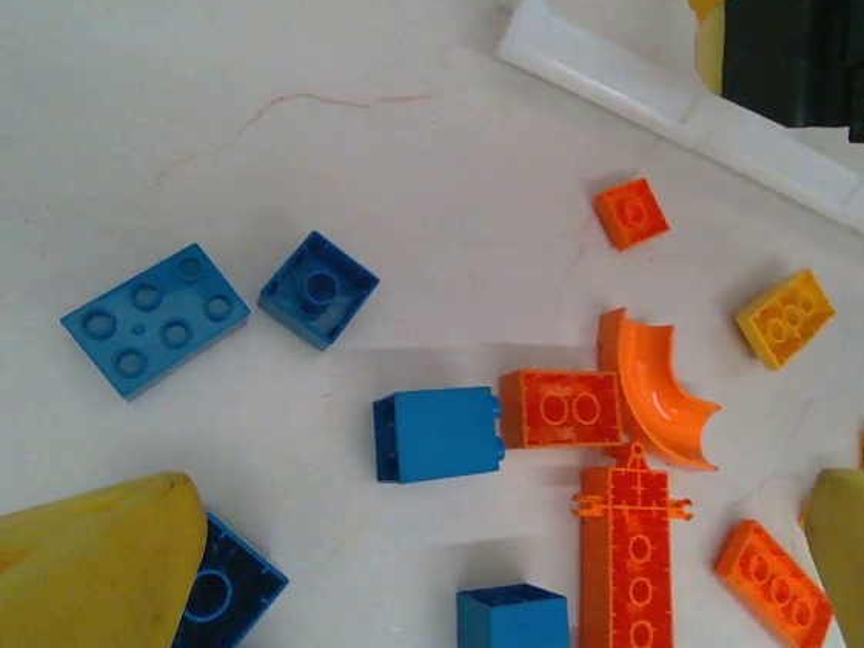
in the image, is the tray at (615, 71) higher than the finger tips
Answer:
Yes.
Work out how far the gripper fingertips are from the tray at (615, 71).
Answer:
About 26.9cm.
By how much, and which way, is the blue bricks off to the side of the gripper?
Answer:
Roughly 11.5cm to the left.
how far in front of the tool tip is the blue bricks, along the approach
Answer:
10.5cm more.
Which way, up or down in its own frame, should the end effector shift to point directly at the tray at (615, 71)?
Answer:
Go up.
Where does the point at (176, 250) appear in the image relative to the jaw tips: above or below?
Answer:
In the image, the point at (176, 250) is above the jaw tips.
